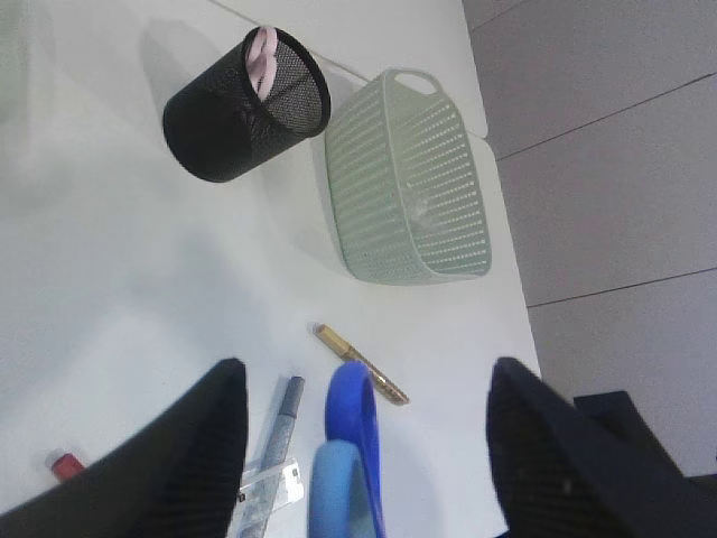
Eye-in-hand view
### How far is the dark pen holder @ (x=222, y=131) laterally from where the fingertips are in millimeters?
102 mm to the left, roughly.

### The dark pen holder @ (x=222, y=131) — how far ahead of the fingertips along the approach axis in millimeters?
That'd be 295 mm.

